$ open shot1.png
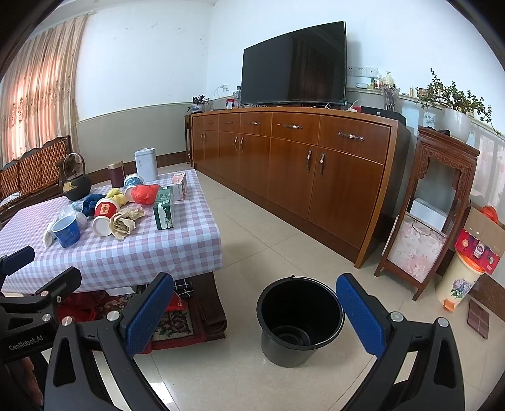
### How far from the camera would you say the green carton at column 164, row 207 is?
364mm

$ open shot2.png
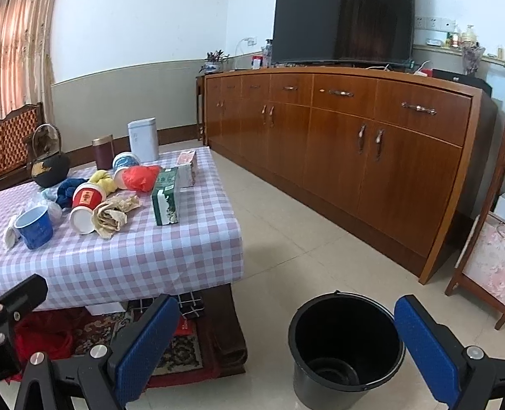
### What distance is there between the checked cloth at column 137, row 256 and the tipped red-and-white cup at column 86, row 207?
129mm

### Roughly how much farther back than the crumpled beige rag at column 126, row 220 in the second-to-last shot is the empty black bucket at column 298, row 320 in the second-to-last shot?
278mm

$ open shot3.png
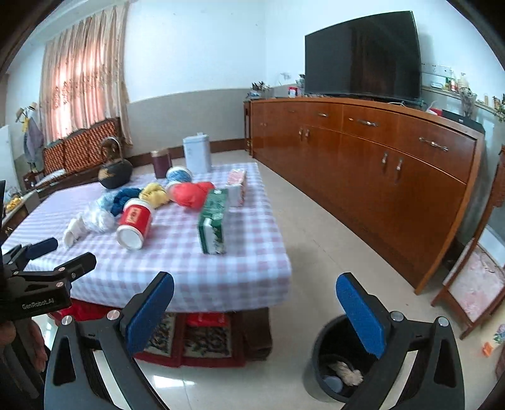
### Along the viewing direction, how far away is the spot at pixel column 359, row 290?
83mm

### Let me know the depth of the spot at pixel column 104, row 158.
1928mm

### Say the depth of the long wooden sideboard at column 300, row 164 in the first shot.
1087mm

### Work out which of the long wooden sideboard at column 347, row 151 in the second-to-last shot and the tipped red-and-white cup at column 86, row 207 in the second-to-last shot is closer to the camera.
the tipped red-and-white cup

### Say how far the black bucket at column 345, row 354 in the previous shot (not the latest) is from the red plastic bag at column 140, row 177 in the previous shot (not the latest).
661mm

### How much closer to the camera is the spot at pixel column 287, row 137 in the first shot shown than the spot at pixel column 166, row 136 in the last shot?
1294mm

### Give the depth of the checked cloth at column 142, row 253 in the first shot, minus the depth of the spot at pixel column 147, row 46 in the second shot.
-1941mm

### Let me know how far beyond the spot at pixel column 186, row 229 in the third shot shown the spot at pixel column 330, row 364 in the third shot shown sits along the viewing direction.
111mm

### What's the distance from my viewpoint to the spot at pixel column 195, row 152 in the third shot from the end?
2340mm

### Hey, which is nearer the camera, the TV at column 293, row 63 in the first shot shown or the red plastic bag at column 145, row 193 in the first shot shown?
the red plastic bag

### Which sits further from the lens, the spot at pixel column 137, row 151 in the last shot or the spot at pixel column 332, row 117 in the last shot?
the spot at pixel column 137, row 151 in the last shot

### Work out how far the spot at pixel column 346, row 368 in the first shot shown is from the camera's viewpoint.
462mm

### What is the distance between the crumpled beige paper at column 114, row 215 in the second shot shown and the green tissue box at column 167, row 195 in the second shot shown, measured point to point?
94mm

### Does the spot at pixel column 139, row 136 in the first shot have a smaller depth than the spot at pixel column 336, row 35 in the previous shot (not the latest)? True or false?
false

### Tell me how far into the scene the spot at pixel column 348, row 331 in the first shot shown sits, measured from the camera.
602mm

